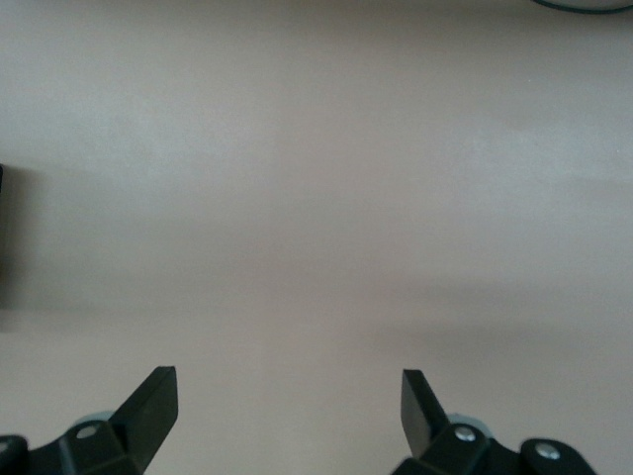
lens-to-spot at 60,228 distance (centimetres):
56
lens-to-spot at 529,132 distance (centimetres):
56
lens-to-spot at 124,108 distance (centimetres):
55
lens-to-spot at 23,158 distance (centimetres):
55
